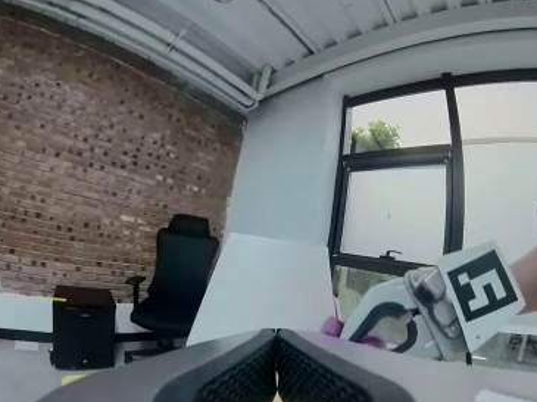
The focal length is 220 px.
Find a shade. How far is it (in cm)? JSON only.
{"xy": [250, 286], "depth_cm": 24.1}
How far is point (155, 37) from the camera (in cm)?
140.0
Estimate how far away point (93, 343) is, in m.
1.12
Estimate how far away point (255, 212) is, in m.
2.14
